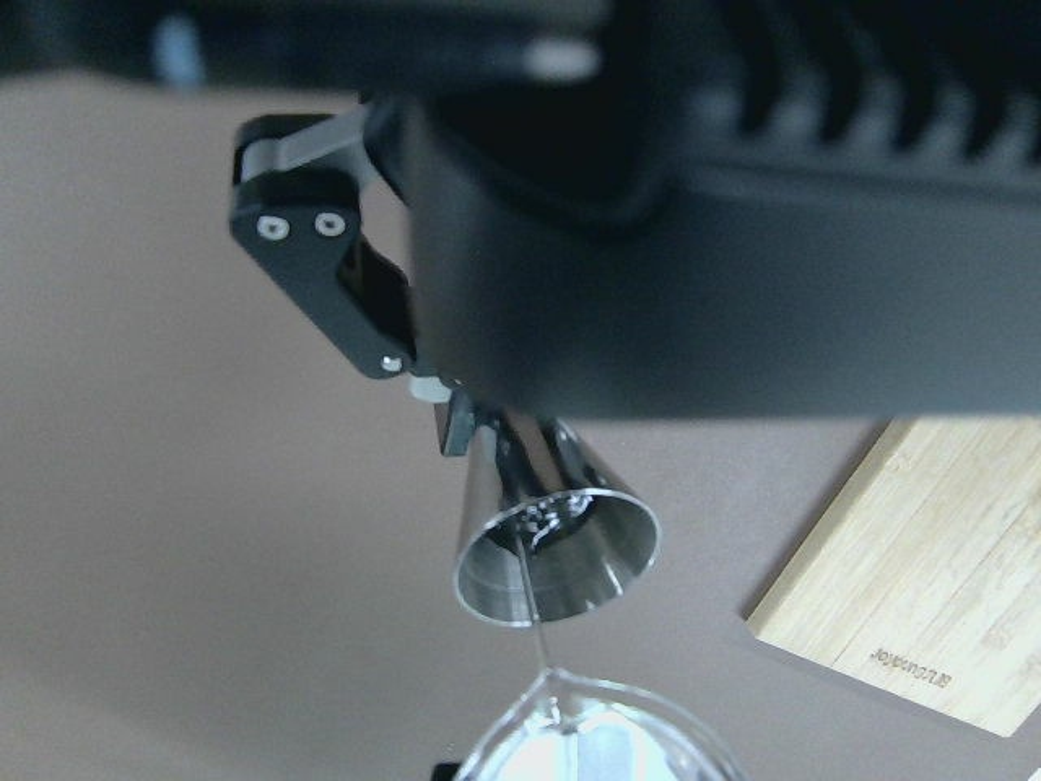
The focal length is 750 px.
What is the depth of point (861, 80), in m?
0.055
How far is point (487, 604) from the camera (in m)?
0.176
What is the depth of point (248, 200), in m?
0.128
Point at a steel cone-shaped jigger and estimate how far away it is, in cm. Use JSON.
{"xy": [540, 487], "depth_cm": 16.5}
